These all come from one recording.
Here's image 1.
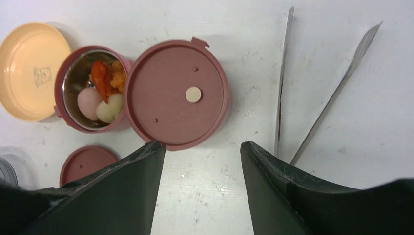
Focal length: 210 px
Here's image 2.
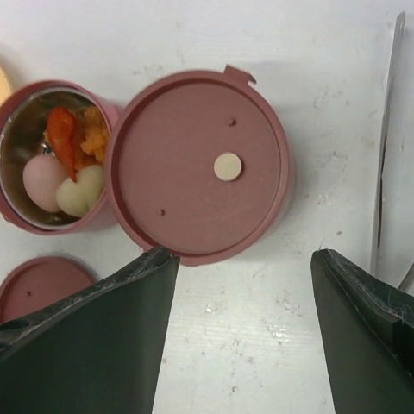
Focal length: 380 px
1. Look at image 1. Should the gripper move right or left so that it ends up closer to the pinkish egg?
left
